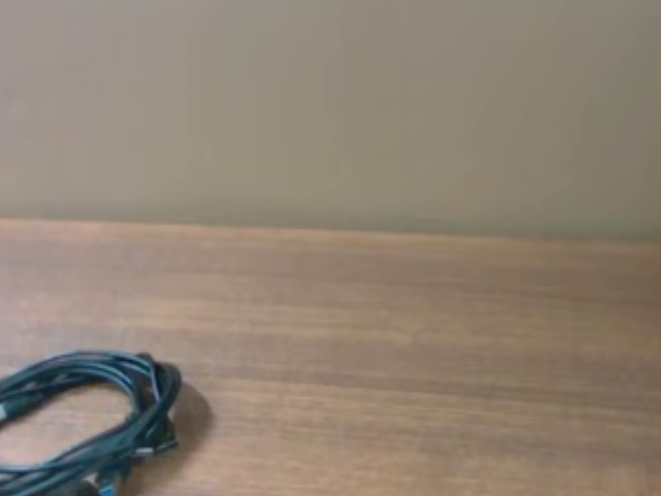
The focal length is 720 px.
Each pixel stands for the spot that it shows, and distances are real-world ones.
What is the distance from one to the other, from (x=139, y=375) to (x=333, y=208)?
267 millimetres

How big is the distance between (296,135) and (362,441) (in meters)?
0.325

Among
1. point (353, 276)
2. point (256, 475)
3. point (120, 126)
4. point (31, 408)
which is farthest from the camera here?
point (120, 126)

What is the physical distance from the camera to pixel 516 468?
358mm

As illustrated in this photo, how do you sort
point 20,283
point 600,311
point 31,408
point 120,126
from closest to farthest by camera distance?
point 31,408 < point 600,311 < point 20,283 < point 120,126

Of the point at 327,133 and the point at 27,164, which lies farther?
the point at 27,164

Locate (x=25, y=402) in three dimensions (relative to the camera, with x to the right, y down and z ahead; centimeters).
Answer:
(-17.4, 9.0, 45.2)

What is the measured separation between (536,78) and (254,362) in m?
0.317

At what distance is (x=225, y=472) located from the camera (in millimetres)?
381

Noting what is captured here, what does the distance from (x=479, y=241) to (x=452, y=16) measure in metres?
0.189

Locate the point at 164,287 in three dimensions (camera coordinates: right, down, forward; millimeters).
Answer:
(-124, 31, 581)

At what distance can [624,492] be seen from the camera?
33.4 centimetres

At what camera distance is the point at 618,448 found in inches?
14.28

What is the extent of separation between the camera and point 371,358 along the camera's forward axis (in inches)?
18.38

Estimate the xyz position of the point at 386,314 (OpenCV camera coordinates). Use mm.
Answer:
(42, 48, 516)

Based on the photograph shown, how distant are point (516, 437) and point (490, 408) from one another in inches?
1.12

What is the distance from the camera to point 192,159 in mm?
678

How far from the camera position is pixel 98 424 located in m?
0.430

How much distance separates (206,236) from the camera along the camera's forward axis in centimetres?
66.6

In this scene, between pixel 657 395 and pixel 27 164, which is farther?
pixel 27 164

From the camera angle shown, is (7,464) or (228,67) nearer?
(7,464)

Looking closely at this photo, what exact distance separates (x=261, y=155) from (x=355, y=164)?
3.36 inches

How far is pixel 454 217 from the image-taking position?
0.637 meters
